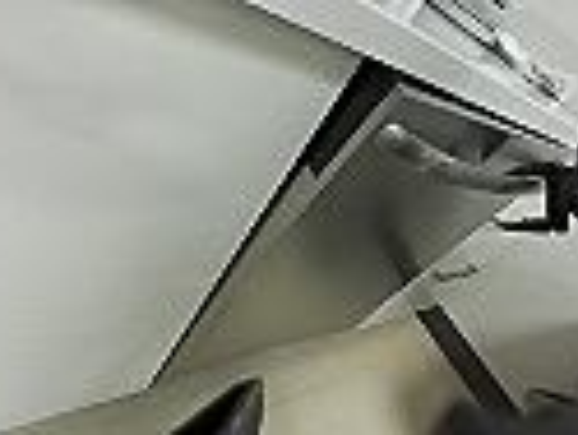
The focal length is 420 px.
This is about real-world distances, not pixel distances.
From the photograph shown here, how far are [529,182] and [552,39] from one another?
0.947m

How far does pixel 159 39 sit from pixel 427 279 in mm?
1125

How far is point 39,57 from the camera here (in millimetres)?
300

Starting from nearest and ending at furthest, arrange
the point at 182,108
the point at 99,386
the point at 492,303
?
1. the point at 182,108
2. the point at 99,386
3. the point at 492,303

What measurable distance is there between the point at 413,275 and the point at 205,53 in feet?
2.998

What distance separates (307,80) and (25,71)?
22.8cm

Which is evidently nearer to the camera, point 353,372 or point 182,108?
point 182,108

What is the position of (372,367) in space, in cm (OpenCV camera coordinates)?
(26.7, 48.1, 132.4)

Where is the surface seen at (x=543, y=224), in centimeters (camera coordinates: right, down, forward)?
(41.8, 1.1, 65.8)

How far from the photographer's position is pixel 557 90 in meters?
1.226

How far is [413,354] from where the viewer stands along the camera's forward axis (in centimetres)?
147.5

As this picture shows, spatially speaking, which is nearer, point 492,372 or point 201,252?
point 201,252

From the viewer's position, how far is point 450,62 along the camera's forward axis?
0.439 metres

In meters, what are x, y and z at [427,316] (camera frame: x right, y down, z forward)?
(0.550, 0.394, 1.621)

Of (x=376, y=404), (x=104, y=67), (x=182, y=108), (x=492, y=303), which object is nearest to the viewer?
(x=104, y=67)

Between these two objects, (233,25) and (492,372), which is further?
(492,372)

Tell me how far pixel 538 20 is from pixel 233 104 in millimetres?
1384

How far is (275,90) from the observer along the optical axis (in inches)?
15.79

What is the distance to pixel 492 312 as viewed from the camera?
1439mm

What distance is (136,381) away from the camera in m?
0.810

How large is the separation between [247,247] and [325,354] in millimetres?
774

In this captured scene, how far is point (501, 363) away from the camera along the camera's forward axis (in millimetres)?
1422

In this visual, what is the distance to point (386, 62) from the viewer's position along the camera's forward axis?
0.401m
